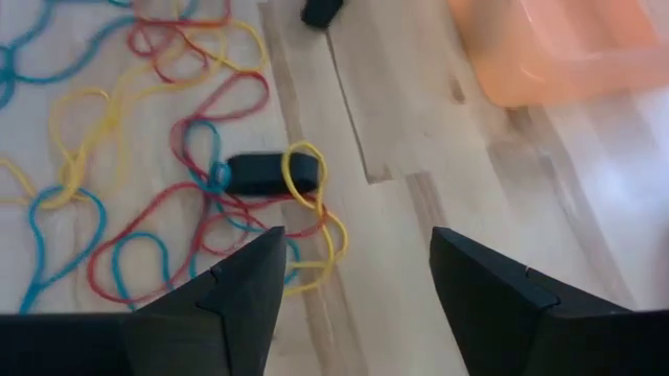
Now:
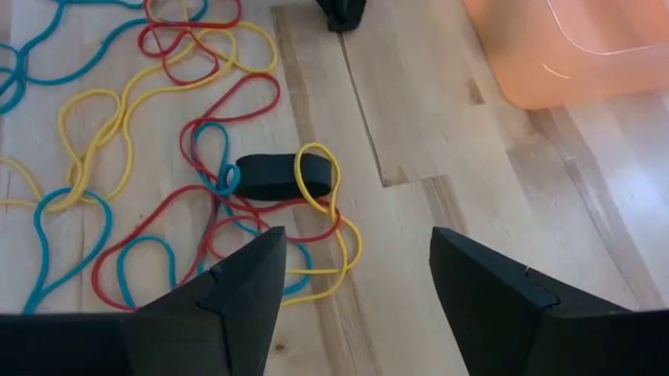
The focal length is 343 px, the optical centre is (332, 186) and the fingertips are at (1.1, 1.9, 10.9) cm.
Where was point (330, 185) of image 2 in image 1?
[316, 182]
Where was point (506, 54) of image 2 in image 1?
[487, 55]
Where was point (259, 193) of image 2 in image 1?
[248, 190]
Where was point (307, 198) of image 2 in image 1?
[295, 195]
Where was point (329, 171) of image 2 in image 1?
[316, 169]
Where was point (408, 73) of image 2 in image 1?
[392, 72]
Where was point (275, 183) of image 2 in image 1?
[264, 180]
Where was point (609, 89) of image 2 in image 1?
[584, 90]
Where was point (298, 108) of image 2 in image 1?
[286, 106]
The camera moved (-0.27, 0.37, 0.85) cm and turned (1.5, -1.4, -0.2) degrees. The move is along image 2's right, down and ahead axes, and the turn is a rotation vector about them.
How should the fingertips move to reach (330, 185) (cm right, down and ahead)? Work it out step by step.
Match in image 1: (316, 182)
Lens distortion: small
Corrected for the turn = (316, 182) rotated by (-1.5, 1.4, 0.2) degrees = (324, 191)
Disparity in x = 324 - 330 = -6 px, too small to triangulate
Estimated depth: about 19.5 cm
Right of the camera = (x - centre x) * depth / focal length = (330 - 332) * 19.5 / 343 = -0.1 cm
Down from the camera = (y - centre y) * depth / focal length = (185 - 186) * 19.5 / 343 = -0.1 cm
Offset = (right, down, depth) - fingertips = (-0.1, -0.1, 19.5) - (1.1, 1.9, 10.9) = (-1.2, -2.0, 8.6) cm
Between the fingers? no
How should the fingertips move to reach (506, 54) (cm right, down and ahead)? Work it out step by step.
Match in image 1: (487, 55)
Lens distortion: small
Corrected for the turn = (487, 55) rotated by (-1.5, 1.4, 0.2) degrees = (496, 64)
Disparity in x = 496 - 506 = -10 px
Pixels from centre = 496 - 332 = 164 px
Depth = (focal length * move right - pixels from centre * move ahead) / disparity = (343 * (-0.27) - 164 * 0.85) / (-10) = (-92.61 - 139.4) / (-10) = -232.01 / (-10) = 23.2 cm
Right of the camera = (x - centre x) * depth / focal length = (506 - 332) * 23.2 / 343 = 11.8 cm
Down from the camera = (y - centre y) * depth / focal length = (54 - 186) * 23.2 / 343 = -8.9 cm
Offset = (right, down, depth) - fingertips = (11.8, -8.9, 23.2) - (1.1, 1.9, 10.9) = (10.7, -10.8, 12.3) cm
Between the fingers? no
